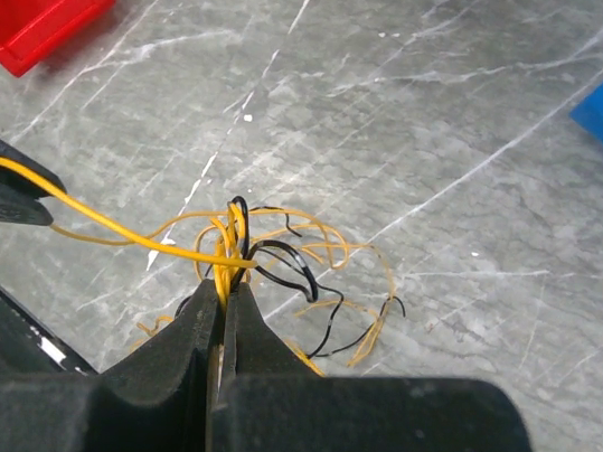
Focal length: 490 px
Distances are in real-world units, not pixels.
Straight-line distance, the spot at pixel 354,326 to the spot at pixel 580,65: 9.4 inches.
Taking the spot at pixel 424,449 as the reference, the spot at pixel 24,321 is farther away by 15.5 inches.
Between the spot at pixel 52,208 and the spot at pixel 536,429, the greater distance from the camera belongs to the spot at pixel 52,208.
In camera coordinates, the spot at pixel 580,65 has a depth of 14.0 inches.
